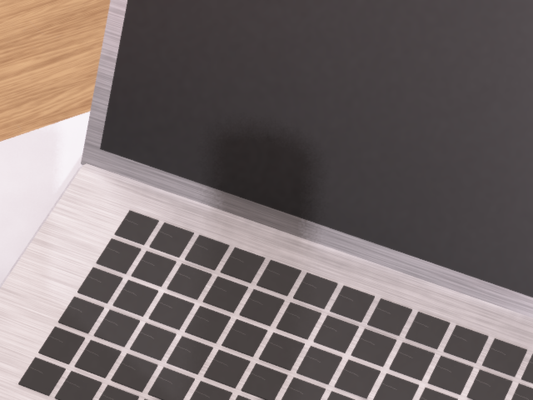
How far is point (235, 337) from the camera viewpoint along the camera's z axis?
95.6 centimetres

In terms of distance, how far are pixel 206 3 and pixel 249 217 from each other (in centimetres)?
10.6

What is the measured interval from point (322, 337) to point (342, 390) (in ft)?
0.100

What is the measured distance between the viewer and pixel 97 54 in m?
2.035

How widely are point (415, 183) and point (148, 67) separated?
0.470 feet

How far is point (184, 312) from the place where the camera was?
965 millimetres

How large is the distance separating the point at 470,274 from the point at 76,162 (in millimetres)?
214

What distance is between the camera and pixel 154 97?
1.002 metres

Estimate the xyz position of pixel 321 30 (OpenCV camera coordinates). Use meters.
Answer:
(0.026, -0.079, 0.960)

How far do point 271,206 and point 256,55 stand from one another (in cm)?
7.4

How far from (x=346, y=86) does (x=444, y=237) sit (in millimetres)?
84

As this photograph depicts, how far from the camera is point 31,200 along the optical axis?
3.373 feet

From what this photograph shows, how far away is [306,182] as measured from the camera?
0.983 meters

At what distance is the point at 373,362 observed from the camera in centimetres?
94.4

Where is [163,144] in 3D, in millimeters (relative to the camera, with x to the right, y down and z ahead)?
(-50, -27, 1007)

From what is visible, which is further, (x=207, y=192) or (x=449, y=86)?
(x=207, y=192)

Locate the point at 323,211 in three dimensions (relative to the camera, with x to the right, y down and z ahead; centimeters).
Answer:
(2.7, 0.5, 98.4)

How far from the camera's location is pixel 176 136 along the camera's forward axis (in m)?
1.003

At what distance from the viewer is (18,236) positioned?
3.327 ft
